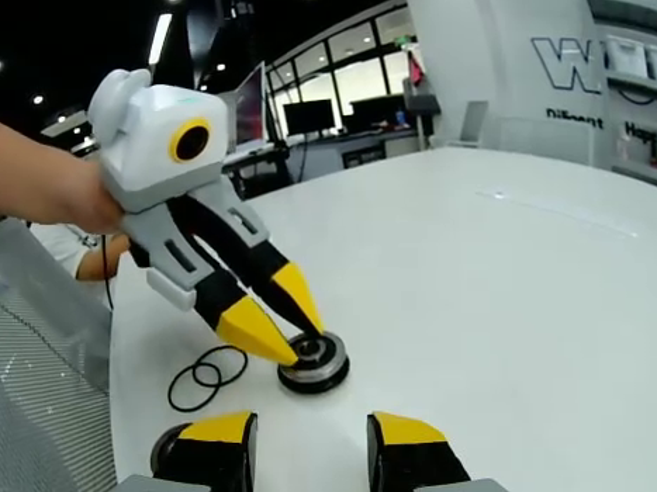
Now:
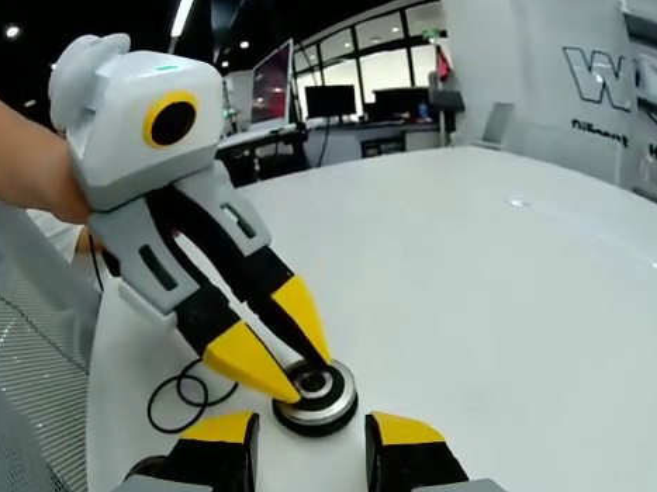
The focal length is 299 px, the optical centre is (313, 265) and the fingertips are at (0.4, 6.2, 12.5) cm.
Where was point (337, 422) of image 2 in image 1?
[331, 379]
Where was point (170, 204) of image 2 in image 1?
[186, 209]
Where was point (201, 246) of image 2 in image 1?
[211, 243]
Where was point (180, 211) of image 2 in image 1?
[194, 215]
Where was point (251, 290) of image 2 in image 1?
[255, 275]
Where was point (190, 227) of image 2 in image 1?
[202, 228]
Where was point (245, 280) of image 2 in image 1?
[250, 267]
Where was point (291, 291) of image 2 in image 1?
[289, 275]
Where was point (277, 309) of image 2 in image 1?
[278, 289]
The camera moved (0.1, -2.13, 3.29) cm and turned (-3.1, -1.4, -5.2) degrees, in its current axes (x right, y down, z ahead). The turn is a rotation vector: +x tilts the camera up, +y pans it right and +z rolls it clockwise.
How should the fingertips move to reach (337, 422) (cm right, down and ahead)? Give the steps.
Match in image 1: (331, 379)
Lens distortion: too large to triangulate
Depth by eye ≈ 12.7 cm
Right of the camera ≈ 1.2 cm
Down from the camera ≈ 7.4 cm
From the fingertips = (right, down, depth) - fingertips = (1.2, 7.4, 12.7) - (0.4, 6.2, 12.5) = (0.8, 1.2, 0.2) cm
Is that point where the fingertips would close? maybe
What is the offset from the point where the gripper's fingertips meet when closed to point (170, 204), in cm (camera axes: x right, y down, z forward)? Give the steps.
Match in image 1: (186, 209)
Lens distortion: too large to triangulate
Depth by eye ≈ 14.6 cm
Right of the camera ≈ -7.7 cm
Down from the camera ≈ -3.3 cm
From the fingertips = (right, down, depth) - fingertips = (-7.7, -3.3, 14.6) - (0.4, 6.2, 12.5) = (-8.1, -9.5, 2.1) cm
Is that point where the fingertips would close? no
